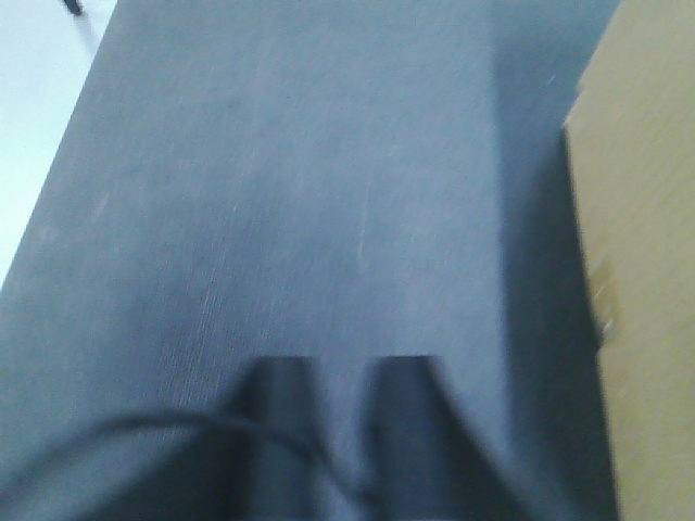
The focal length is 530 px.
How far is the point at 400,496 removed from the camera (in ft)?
0.228

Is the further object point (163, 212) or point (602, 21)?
point (602, 21)

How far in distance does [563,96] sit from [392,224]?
17.7cm

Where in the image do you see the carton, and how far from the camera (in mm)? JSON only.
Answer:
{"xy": [652, 217], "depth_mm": 271}

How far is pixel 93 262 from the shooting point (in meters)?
0.378

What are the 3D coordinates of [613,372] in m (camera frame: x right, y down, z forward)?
(0.161, 0.079, 0.313)

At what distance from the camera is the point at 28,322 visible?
0.361 m

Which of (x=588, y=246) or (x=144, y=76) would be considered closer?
(x=588, y=246)

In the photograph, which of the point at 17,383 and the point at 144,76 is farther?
the point at 144,76

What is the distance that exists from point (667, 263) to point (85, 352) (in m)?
0.337

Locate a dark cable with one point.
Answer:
(131, 427)

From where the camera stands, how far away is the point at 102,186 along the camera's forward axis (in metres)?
0.406

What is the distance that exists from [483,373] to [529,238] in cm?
10.2

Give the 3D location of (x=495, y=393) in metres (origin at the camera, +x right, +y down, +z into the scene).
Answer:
(0.097, 0.094, 0.325)

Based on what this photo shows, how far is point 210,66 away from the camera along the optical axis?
1.487 feet

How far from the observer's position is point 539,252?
1.202 feet

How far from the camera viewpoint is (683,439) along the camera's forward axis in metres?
0.234

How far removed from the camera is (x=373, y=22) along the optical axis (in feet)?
1.536

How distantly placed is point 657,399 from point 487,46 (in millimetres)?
306
